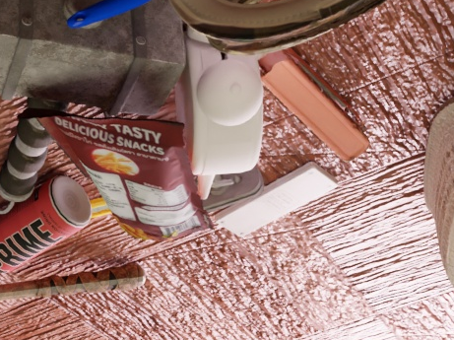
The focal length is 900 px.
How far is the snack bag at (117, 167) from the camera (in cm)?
77.4
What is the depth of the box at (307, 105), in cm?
85.4
